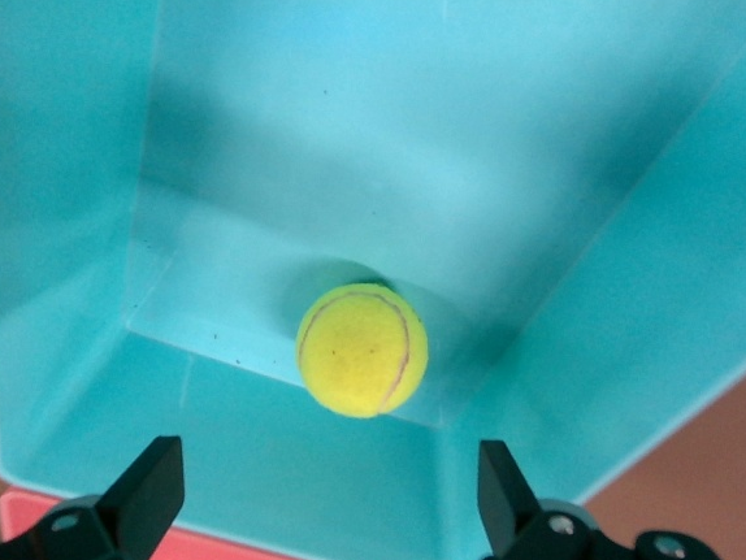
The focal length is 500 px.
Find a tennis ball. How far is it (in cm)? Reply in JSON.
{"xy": [360, 343], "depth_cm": 21.8}
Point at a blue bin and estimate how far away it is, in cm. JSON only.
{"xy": [202, 142], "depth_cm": 22.1}
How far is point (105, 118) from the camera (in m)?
0.19
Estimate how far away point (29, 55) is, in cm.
13.9
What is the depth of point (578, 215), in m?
0.23
